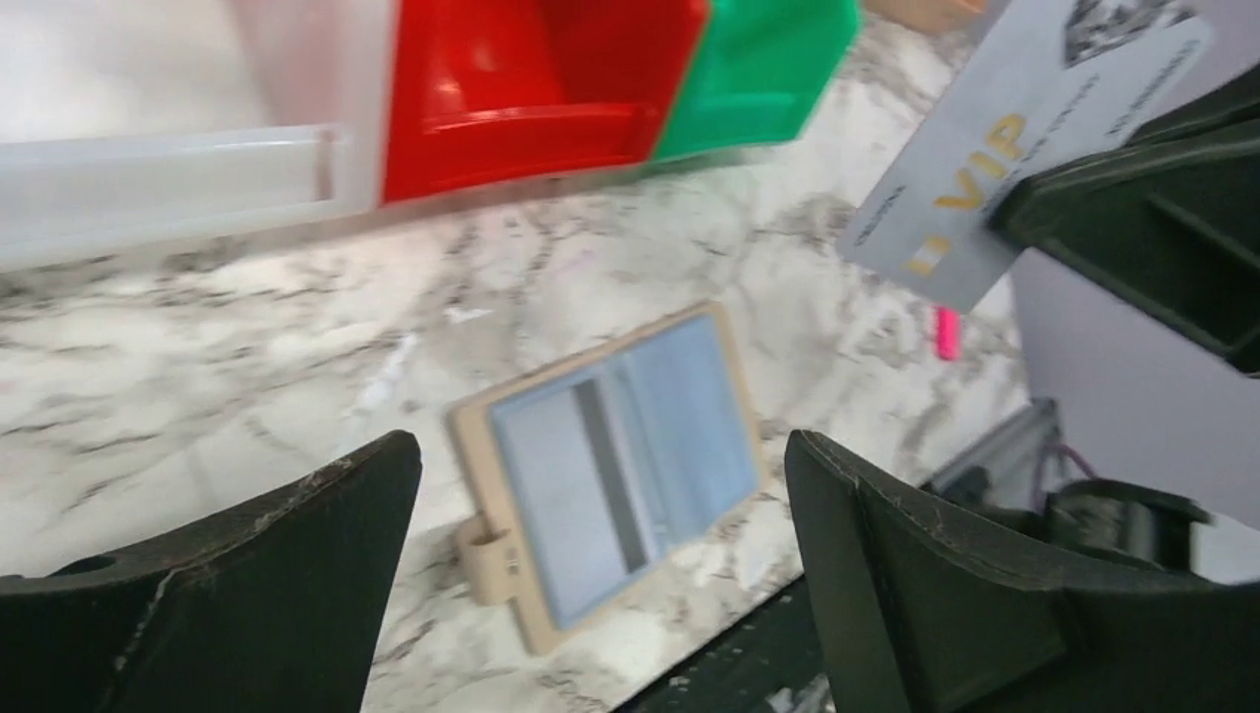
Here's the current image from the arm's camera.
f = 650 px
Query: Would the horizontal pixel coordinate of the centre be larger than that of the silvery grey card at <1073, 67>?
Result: No
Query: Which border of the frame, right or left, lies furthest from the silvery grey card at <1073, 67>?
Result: Left
